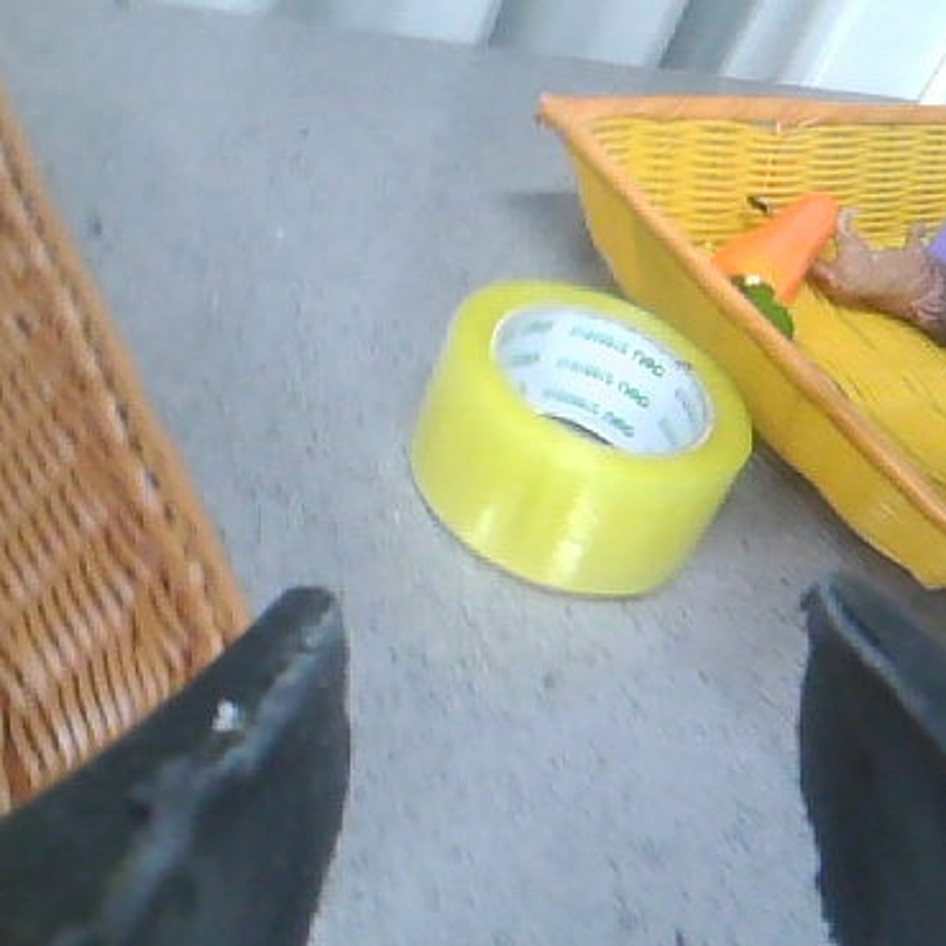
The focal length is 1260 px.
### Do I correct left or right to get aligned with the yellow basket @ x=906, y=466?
right

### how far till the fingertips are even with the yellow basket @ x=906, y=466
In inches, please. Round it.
approx. 11 in

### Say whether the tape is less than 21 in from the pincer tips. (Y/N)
Y

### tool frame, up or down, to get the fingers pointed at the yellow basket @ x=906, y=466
down

